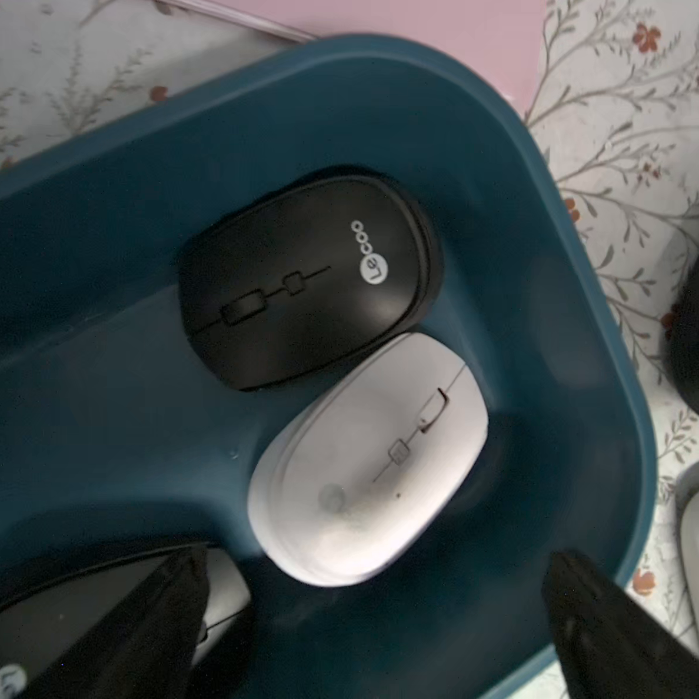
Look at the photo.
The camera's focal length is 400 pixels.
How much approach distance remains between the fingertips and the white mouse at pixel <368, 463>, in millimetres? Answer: 36 mm in the pointing direction.
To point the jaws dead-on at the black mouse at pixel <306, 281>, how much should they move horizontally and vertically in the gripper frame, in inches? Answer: Shift 0.8 in to the left and 1.8 in up.
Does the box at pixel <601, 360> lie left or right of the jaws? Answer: That's right.
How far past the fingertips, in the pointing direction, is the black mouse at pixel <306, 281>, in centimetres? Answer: About 6.5 cm, forward only.
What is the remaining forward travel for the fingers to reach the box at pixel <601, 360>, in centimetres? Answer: 3.6 cm forward.
